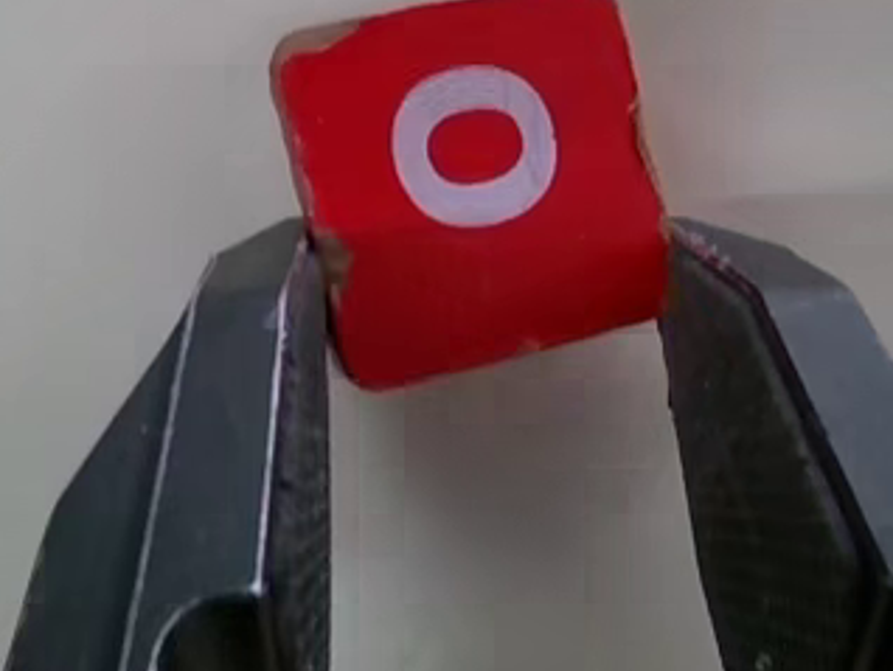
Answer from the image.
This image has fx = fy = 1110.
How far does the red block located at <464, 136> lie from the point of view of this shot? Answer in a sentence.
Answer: Along the camera's viewing axis, the red block located at <464, 136> is 97 millimetres out.
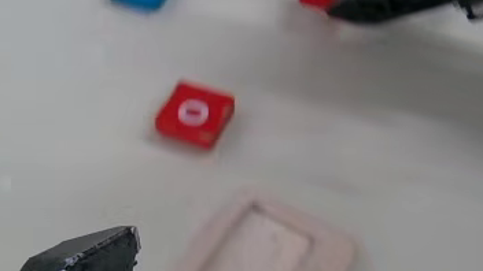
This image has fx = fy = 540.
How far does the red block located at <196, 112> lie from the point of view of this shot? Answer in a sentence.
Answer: Along the camera's viewing axis, the red block located at <196, 112> is 246 millimetres out.
